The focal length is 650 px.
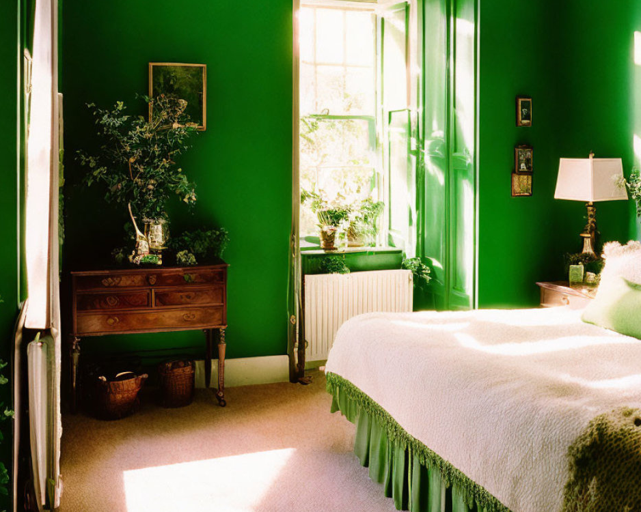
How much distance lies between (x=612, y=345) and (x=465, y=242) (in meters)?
1.96

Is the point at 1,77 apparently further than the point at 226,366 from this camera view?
No

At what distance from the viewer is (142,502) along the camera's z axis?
2905 millimetres

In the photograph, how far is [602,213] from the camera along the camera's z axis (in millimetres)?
4504

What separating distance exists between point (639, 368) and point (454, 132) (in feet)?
8.62

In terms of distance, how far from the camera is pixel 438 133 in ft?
16.0

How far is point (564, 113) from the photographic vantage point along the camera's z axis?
4.76 m

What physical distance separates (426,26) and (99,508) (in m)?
3.98

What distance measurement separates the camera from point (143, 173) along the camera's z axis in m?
3.95

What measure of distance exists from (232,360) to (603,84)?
3176 mm

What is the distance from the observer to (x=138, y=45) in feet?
13.7

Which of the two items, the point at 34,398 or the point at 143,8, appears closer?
the point at 34,398

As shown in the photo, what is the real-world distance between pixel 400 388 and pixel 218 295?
5.37 ft

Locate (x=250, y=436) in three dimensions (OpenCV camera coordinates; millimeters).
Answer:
(-398, 1026, 3658)

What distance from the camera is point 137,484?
3082 mm

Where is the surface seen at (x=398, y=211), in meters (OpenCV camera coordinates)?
(0.63, -0.36, 5.28)

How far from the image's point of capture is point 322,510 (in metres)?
2.80

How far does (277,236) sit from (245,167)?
20.8 inches

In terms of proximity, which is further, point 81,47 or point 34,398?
point 81,47

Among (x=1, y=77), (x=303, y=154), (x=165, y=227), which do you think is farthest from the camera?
(x=303, y=154)

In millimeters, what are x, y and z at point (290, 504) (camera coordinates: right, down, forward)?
(-133, 1108, 2874)

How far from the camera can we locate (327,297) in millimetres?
4800

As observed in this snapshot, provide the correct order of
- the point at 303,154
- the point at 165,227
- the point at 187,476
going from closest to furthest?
the point at 187,476 < the point at 165,227 < the point at 303,154
